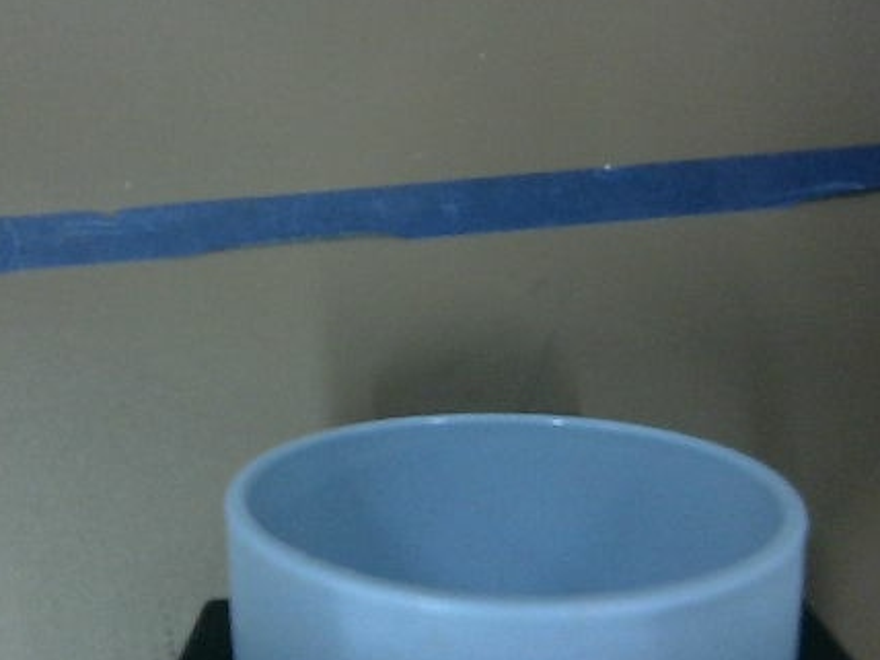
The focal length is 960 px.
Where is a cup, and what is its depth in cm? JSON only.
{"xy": [537, 529], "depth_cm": 16.5}
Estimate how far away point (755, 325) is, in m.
0.175
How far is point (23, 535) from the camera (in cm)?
17.6
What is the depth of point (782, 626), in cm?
12.8
